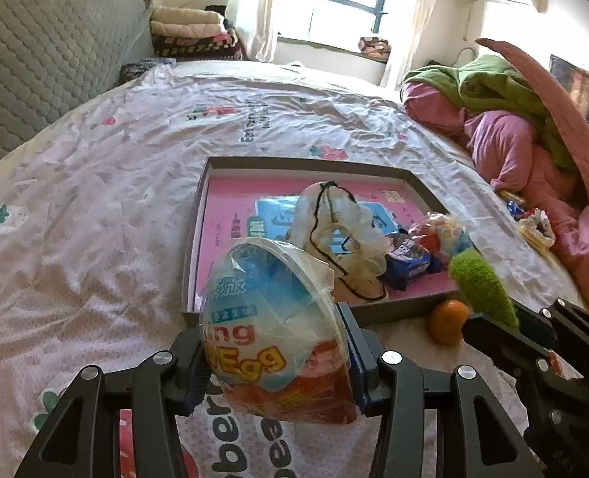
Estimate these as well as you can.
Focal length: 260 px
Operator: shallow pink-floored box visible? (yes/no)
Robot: yes
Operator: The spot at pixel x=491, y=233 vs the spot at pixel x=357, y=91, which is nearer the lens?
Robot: The nearer one is the spot at pixel x=491, y=233.
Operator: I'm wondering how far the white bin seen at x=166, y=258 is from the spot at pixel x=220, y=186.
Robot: The camera can't see the white bin from here.
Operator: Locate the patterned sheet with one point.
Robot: x=73, y=221
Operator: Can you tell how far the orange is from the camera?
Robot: Roughly 18.3 cm.
